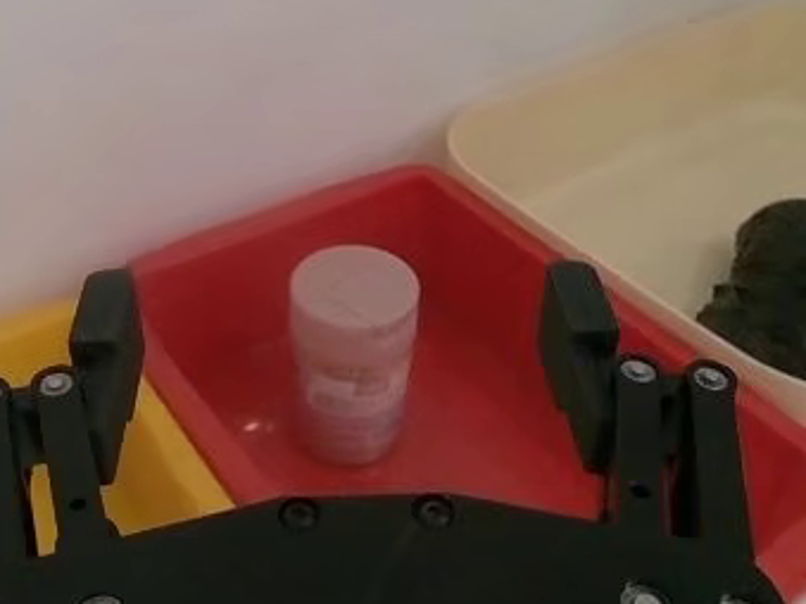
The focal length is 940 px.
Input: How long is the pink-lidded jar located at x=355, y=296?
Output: 9.1 cm
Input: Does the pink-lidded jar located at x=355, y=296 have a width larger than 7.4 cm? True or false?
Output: False
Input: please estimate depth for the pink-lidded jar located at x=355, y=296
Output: 35.6 cm
